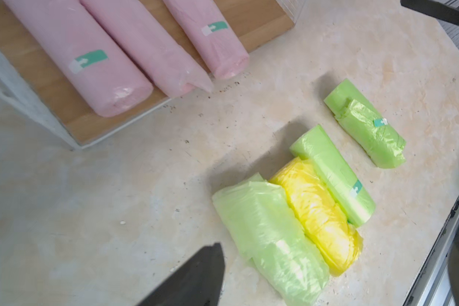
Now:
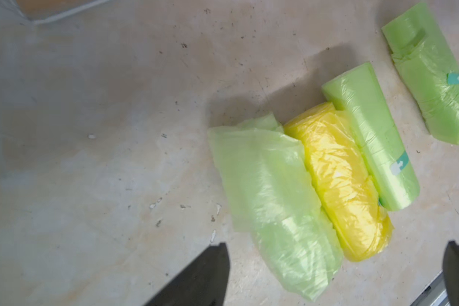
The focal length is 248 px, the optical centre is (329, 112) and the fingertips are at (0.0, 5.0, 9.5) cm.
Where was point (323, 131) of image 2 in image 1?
[296, 176]
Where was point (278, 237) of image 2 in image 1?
[277, 259]
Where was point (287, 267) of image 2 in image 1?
[287, 281]
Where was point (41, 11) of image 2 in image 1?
[89, 139]
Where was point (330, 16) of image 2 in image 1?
[286, 100]
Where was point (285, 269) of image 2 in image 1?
[286, 284]
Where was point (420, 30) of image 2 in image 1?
[347, 96]
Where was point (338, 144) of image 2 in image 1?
[308, 183]
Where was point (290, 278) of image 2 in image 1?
[291, 290]
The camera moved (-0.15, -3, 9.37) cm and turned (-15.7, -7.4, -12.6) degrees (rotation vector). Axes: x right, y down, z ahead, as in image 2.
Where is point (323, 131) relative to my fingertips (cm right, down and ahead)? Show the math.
Match in image 1: (296, 176)
Lens distortion: small, but non-square pixels can throw off triangulation
Depth by eye ~ 19.6 cm
Right of the camera = (x - centre x) * depth / focal length = (323 - 329) * 19.6 / 248 = -0.5 cm
Down from the camera = (y - centre y) * depth / focal length = (131 - 112) * 19.6 / 248 = 1.5 cm
From the fingertips = (right, down, depth) - fingertips = (-0.5, 1.5, 19.6) - (0.0, 5.0, 9.5) = (-0.5, -3.5, 10.1) cm
Would the fingertips close on that exact spot? no
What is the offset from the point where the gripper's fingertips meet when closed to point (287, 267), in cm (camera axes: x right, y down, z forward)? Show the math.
Match in image 1: (287, 281)
Lens distortion: small
With the camera's turn undone = (287, 281) rotated by (15.7, 7.4, 12.6) degrees = (299, 186)
Disparity in y = 186 - 267 = -81 px
Pixels from centre = 186 - 112 = 74 px
Depth = (focal length * move down - pixels from centre * move ahead) / disparity = (248 * (-3) - 74 * 9.37) / (-81) = (-744 - 693.38) / (-81) = -1437.38 / (-81) = 17.7 cm
Right of the camera ~ -3.0 cm
Down from the camera ~ 10.3 cm
From the fingertips = (right, down, depth) - fingertips = (-3.0, 10.3, 17.7) - (0.0, 5.0, 9.5) = (-3.0, 5.3, 8.2) cm
Would the fingertips close on that exact spot? no
